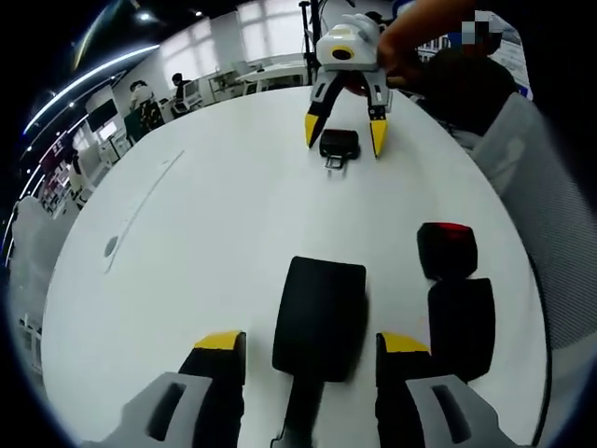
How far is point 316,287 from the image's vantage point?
0.115 meters

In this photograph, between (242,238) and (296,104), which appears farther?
(296,104)

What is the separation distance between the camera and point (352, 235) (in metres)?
0.172

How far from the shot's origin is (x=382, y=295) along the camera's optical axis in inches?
5.43

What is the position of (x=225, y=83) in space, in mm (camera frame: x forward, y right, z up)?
(2957, -1737, 3259)

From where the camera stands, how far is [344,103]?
0.395 metres

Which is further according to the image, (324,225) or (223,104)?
(223,104)

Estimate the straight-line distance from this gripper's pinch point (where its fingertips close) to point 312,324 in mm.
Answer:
15

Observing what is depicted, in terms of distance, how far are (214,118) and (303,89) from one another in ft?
1.006

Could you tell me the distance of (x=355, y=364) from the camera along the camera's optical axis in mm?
112

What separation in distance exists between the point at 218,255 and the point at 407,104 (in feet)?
1.878

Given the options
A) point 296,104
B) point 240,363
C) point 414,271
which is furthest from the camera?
point 296,104

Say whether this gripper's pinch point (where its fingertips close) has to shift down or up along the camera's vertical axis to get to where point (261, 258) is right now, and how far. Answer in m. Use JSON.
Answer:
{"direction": "up", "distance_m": 0.041}

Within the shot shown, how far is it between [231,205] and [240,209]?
15 mm

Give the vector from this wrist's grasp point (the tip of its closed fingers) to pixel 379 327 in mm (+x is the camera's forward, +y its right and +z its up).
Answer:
(10, 48, -5)

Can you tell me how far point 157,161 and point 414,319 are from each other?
560 millimetres

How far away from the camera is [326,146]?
0.750 feet

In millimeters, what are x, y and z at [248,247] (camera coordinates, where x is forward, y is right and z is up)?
(175, -54, -9)

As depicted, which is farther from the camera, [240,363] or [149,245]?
[149,245]

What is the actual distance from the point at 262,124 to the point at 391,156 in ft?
0.854

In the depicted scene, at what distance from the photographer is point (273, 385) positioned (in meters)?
0.108

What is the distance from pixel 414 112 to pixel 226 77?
438.1 centimetres

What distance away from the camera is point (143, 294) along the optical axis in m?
0.154

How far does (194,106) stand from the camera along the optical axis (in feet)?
8.619

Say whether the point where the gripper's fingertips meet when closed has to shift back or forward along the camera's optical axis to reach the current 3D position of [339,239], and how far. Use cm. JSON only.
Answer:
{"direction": "forward", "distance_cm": 5.6}

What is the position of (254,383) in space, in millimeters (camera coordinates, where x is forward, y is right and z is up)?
(109, -38, -103)

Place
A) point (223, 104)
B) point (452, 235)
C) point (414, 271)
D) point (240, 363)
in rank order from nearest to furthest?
1. point (240, 363)
2. point (452, 235)
3. point (414, 271)
4. point (223, 104)
